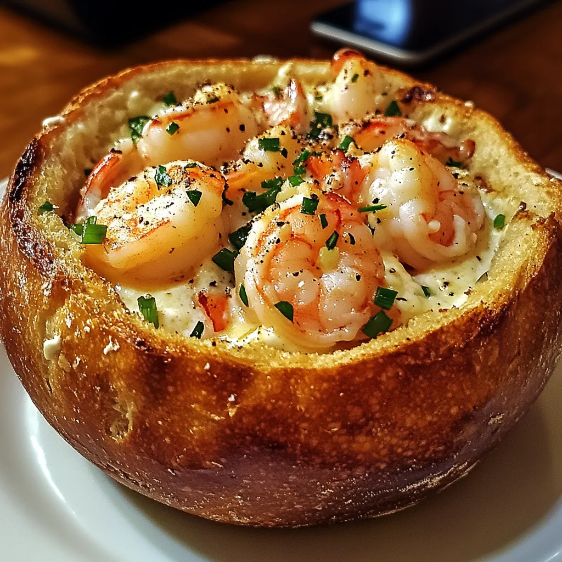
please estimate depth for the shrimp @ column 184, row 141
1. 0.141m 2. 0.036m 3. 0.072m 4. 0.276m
4
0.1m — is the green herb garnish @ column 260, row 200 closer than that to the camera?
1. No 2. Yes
1
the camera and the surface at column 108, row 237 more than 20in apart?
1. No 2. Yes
1
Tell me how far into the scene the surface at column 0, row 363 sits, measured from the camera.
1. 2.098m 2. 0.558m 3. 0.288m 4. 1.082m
3
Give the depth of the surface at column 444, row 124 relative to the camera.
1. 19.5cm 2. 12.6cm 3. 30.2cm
3
